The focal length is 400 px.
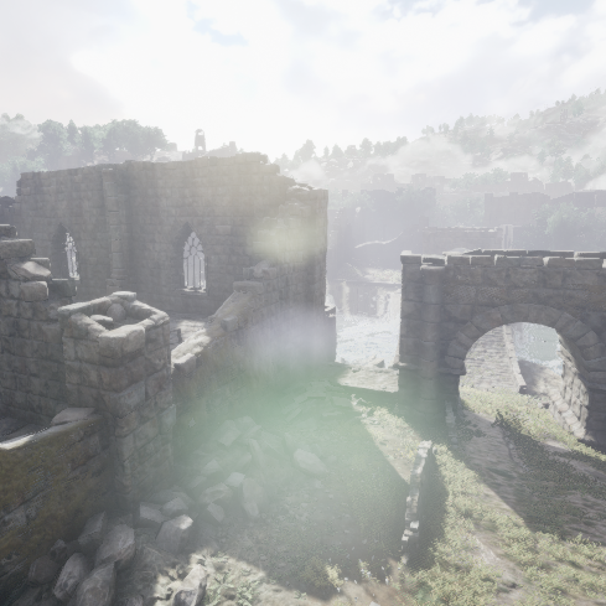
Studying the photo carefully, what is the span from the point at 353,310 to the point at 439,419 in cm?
2682

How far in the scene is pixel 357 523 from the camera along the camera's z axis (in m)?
7.85

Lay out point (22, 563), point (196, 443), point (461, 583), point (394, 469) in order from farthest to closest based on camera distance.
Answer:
point (394, 469), point (196, 443), point (461, 583), point (22, 563)

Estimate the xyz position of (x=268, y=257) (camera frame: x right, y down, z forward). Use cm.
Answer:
(-116, -154, 1304)

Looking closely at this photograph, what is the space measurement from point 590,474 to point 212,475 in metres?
9.40

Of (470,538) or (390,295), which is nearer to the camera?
(470,538)

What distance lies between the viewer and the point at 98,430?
22.9 feet

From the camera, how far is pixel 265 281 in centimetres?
1257

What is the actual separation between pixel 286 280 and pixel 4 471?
966 centimetres

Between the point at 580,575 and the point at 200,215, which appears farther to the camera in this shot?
the point at 200,215

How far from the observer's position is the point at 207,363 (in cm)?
989

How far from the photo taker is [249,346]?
39.0 ft

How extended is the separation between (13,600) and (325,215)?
45.0 feet

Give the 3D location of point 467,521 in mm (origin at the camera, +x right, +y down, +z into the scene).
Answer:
(3226, 4261, 8115)

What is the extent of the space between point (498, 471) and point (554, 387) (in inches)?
524

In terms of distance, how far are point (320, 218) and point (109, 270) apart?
11.7 meters

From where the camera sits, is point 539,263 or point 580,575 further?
point 539,263

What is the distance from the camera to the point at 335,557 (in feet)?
24.1

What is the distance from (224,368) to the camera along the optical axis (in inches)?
424

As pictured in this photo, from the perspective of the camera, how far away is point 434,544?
7.82 meters

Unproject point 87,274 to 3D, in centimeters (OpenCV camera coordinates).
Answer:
(-1149, -155, 2076)

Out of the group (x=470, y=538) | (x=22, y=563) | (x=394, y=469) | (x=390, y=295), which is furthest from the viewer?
(x=390, y=295)

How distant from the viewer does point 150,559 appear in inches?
258
